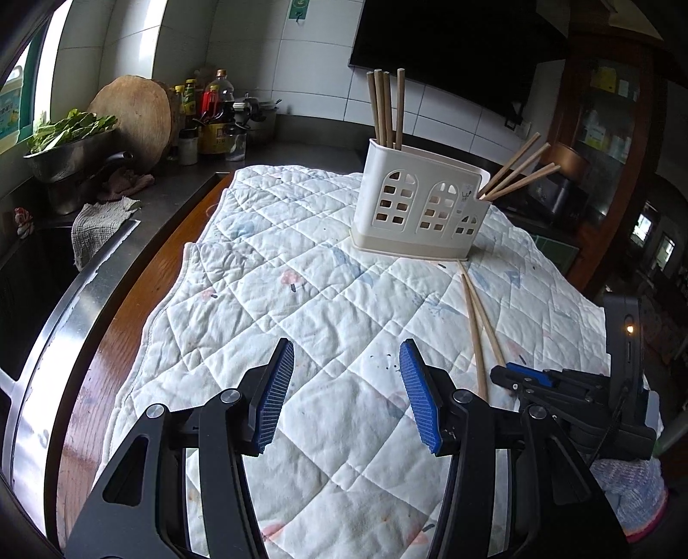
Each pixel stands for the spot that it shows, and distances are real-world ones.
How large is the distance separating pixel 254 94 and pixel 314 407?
118.7cm

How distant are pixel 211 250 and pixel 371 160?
221mm

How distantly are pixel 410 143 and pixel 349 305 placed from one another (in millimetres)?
1085

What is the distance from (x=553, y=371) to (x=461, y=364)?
0.336ft

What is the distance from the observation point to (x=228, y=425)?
6.2 cm

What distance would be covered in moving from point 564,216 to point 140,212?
150.1 cm

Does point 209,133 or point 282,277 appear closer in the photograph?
point 282,277

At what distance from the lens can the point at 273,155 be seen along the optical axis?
0.79m

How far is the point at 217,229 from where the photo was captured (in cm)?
34.5

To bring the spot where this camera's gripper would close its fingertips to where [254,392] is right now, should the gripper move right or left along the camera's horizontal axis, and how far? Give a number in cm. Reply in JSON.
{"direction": "left", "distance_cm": 3.1}

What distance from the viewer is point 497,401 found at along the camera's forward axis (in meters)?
0.20

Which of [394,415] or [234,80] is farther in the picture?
[234,80]

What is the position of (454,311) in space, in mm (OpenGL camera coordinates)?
(127, -40, -295)

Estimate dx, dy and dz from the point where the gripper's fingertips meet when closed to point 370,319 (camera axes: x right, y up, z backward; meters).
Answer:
(0.024, -0.006, -0.131)

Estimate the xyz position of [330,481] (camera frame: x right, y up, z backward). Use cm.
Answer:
(-1.1, -13.3, -13.6)

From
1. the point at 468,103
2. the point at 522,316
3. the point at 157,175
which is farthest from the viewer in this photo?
the point at 468,103

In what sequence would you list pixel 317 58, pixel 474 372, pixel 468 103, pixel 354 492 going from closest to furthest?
pixel 354 492, pixel 474 372, pixel 317 58, pixel 468 103

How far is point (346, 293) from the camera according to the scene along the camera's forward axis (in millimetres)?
287

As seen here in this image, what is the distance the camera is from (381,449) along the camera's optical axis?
159 mm

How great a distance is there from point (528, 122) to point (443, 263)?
136.5 centimetres

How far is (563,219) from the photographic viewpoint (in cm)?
90.8

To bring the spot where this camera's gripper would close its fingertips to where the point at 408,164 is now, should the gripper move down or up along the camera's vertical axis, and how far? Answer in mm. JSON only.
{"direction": "up", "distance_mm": 168}

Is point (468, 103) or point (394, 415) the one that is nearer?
point (394, 415)

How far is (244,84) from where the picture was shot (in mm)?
844

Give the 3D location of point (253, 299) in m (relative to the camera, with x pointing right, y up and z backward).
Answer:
(-0.094, -0.022, -0.254)

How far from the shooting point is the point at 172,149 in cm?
62.1

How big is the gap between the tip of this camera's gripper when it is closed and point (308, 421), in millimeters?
82
